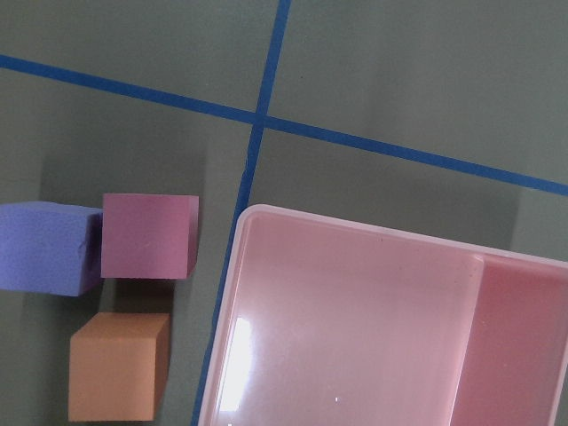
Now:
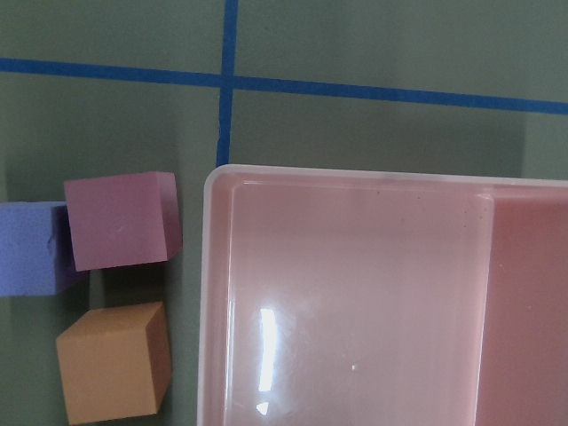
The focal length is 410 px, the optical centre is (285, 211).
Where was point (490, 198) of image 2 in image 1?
[481, 259]
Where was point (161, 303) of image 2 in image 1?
[167, 316]
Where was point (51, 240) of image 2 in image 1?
[83, 245]
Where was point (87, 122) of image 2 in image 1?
[126, 138]
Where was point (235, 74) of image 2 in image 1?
[268, 114]
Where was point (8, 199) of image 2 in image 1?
[39, 198]
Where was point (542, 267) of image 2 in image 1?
[521, 330]
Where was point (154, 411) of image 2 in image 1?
[151, 417]
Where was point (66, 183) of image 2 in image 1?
[105, 195]
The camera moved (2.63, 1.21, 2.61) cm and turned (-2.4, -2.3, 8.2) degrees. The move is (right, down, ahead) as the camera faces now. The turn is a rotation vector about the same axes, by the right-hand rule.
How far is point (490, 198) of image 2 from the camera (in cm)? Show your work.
Match in image 1: (481, 259)
Lens distortion: small
Without the rotation = (481, 259) rotated by (2.4, 2.3, -8.2) degrees = (505, 212)
Shift in x = 505 - 490 = 15 px
Pixels from centre = 505 - 285 = 220 px
Depth = (focal length * move right - pixels from centre * move ahead) / shift = (410 * 2.63 - 220 * 2.61) / 15 = (1078.3 - 574.2) / 15 = 504.1 / 15 = 33.6 cm
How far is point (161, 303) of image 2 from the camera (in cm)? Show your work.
Match in image 1: (167, 316)
Lens distortion: small
Without the rotation = (167, 316) rotated by (2.4, 2.3, -8.2) degrees = (200, 311)
Shift in x = 200 - 161 = 39 px
Pixels from centre = 200 - 285 = -85 px
Depth = (focal length * move right - pixels from centre * move ahead) / shift = (410 * 2.63 - (-85) * 2.61) / 39 = (1078.3 - (-221.85)) / 39 = 1300.15 / 39 = 33.3 cm
